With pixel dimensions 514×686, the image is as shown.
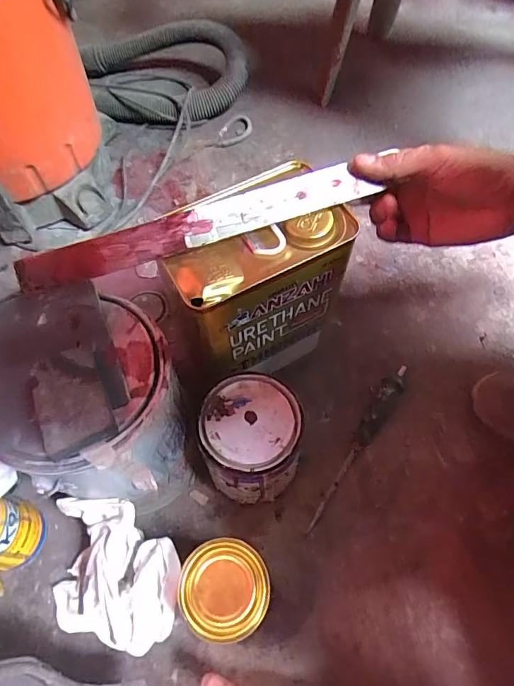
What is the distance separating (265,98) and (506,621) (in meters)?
0.84

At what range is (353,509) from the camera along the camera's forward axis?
0.49m

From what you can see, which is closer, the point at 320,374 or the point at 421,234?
the point at 421,234

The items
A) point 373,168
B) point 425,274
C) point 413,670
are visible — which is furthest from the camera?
point 425,274

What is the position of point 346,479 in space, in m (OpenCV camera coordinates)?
(0.102, 0.155, 0.504)

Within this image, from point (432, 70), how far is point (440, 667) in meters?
0.92

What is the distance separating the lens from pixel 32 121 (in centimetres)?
58.1

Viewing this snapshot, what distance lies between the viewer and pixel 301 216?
0.38 metres

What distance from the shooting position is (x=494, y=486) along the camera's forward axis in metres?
0.50

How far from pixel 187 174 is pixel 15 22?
1.048 ft

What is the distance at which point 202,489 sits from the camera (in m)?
0.51

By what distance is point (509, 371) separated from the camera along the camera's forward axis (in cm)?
52.7

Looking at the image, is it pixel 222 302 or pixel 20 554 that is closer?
pixel 222 302

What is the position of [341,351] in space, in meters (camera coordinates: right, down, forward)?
(0.113, 0.011, 0.592)

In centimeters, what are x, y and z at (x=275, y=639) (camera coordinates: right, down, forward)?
(1.8, 29.2, 43.4)

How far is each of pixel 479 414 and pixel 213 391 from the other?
32.6 cm

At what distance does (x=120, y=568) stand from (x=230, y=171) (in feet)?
2.05

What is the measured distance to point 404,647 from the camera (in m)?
0.43

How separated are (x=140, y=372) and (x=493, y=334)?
18.48 inches

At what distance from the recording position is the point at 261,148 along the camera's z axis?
77.1cm

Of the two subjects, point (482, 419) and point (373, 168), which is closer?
point (373, 168)

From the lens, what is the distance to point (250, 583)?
0.35 m

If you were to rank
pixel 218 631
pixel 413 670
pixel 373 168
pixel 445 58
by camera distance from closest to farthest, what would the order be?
pixel 218 631
pixel 373 168
pixel 413 670
pixel 445 58
